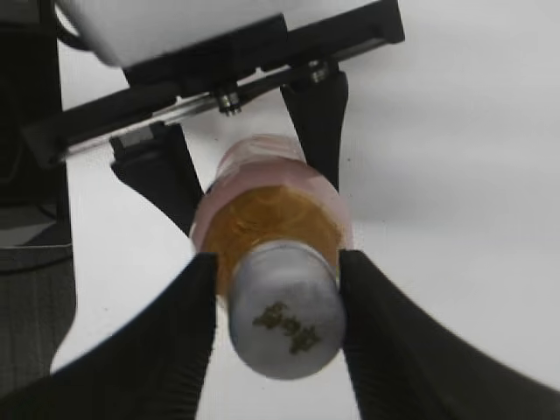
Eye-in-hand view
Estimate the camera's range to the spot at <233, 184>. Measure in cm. 14.3 cm
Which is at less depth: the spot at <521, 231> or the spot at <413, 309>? the spot at <413, 309>
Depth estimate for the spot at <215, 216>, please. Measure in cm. 13.6 cm
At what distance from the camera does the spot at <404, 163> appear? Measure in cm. 32.3 cm
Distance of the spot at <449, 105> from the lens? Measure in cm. 32.0 cm
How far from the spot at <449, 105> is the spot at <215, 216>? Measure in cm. 24.6 cm
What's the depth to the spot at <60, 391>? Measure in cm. 6.2 cm
